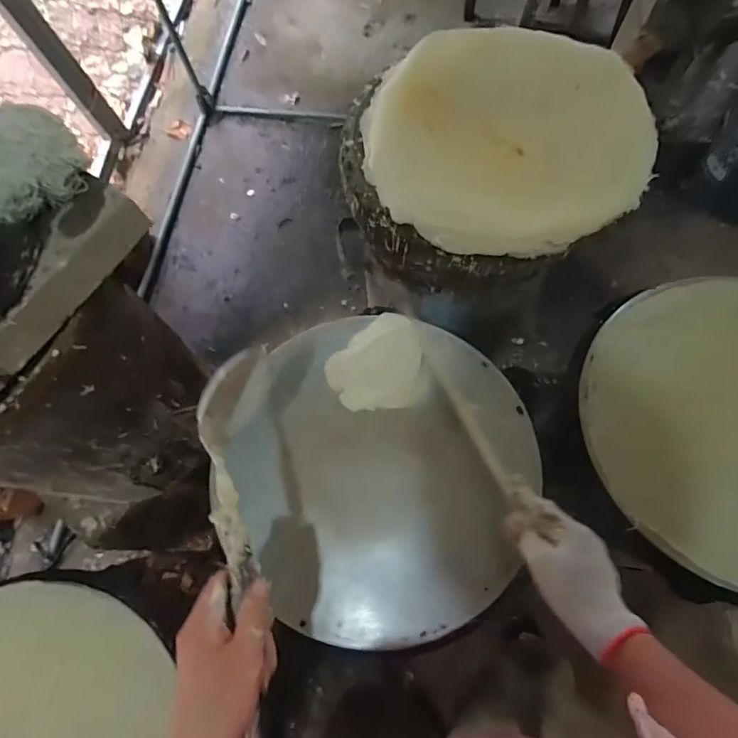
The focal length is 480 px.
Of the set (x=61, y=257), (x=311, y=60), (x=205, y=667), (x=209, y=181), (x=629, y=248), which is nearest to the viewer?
(x=205, y=667)

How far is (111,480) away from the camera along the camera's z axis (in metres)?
0.818

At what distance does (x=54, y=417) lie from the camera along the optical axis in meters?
0.616

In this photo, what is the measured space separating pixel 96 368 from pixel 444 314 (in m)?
0.535

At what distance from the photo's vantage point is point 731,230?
1.500m

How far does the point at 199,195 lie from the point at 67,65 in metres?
0.544

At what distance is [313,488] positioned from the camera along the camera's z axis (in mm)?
571

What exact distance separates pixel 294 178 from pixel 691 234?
1.306 m

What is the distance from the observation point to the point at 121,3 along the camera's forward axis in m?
2.085

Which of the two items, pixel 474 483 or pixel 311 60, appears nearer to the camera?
pixel 474 483

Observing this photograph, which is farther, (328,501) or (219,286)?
(219,286)

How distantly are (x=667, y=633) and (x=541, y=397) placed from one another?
24.28 inches

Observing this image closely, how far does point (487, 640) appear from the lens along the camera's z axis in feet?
3.675

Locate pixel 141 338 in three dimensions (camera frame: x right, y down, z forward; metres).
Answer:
(-0.346, -0.047, 0.732)

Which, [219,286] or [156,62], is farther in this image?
[156,62]

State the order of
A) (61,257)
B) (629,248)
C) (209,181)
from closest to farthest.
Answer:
(61,257) → (629,248) → (209,181)

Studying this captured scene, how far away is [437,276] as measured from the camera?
719 millimetres

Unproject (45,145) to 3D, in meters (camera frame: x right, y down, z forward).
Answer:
(-0.371, -0.256, 0.552)

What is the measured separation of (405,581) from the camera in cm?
54.0

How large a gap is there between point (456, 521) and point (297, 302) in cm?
110.4

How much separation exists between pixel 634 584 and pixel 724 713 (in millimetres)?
863

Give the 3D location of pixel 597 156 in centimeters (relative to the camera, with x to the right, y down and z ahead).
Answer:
(29.6, -27.5, 62.3)

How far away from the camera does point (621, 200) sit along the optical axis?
60.7 cm
